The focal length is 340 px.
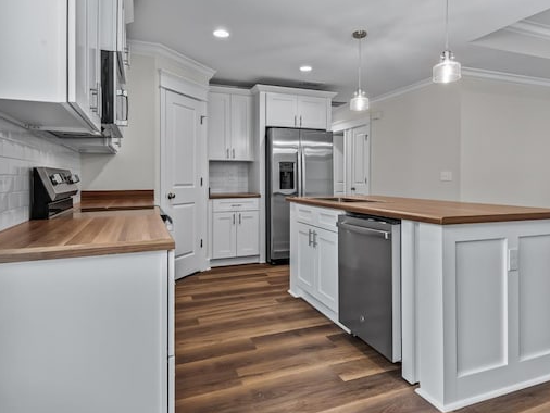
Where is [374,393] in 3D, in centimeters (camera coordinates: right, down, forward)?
(48, 92, 176)

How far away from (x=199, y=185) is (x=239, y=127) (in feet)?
3.55

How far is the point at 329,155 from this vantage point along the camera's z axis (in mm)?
4636

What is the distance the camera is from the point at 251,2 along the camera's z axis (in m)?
2.41

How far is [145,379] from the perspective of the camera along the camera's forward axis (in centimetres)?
108

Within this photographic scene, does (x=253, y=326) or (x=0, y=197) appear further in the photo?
(x=253, y=326)

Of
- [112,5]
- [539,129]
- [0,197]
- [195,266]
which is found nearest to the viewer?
[0,197]

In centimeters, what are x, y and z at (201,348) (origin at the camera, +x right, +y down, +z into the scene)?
(-47, 89, 215)

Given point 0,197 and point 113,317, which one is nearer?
point 113,317

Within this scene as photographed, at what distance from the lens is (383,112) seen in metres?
5.19

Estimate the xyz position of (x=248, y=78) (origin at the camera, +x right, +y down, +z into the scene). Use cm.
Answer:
(-36, -167, 430)

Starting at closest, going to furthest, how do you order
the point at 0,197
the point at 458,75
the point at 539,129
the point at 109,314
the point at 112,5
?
1. the point at 109,314
2. the point at 0,197
3. the point at 112,5
4. the point at 458,75
5. the point at 539,129

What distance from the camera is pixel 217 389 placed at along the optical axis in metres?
1.74

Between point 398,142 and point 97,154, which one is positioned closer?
point 97,154

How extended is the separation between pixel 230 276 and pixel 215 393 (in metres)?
2.09

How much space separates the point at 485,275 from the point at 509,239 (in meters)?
0.22

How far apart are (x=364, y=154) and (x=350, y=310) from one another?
3.78 m

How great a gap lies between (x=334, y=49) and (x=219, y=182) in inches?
89.8

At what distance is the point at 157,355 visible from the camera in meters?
1.09

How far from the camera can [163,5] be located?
2410 millimetres

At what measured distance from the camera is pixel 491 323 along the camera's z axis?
1753 millimetres

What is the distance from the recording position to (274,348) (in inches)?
85.9

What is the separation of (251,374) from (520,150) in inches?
173
